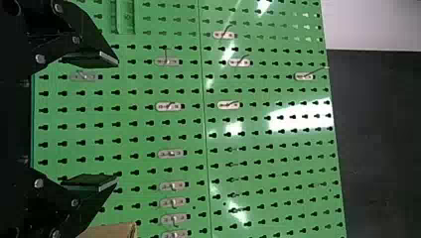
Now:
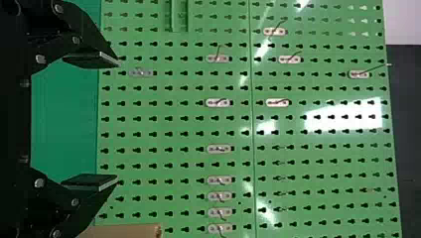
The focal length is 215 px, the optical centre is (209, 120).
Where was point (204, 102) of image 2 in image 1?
[154, 106]
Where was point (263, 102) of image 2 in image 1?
[215, 105]
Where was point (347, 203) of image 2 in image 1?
[297, 199]
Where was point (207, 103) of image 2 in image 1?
[157, 107]
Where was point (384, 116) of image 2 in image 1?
[327, 115]
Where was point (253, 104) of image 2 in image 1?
[205, 107]
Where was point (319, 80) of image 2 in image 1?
[268, 83]
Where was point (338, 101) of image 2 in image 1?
[286, 102]
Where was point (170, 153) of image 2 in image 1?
[119, 160]
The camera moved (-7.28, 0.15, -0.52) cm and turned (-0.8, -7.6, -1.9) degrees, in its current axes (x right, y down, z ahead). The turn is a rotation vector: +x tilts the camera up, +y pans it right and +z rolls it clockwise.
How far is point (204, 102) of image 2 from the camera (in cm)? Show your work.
In image 1: (154, 106)
Lens distortion: small
Without the rotation = (154, 106) rotated by (0.8, 7.6, 1.9) degrees = (184, 102)
Parallax in x = 184 - 204 = -20 px
Pixels from centre = 184 - 209 = -25 px
Depth = (focal length * move right - pixels from centre * move ahead) / parallax = (215 * (-7.28) - (-25) * (-0.52)) / (-20) = (-1565.2 - 13) / (-20) = -1578.2 / (-20) = 78.9 cm
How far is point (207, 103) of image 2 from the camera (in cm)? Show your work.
In image 1: (157, 107)
Lens distortion: small
Without the rotation = (157, 107) rotated by (0.8, 7.6, 1.9) degrees = (187, 103)
Parallax in x = 187 - 207 = -20 px
Pixels from centre = 187 - 209 = -22 px
Depth = (focal length * move right - pixels from centre * move ahead) / parallax = (215 * (-7.28) - (-22) * (-0.52)) / (-20) = (-1565.2 - 11.44) / (-20) = -1576.64 / (-20) = 78.8 cm
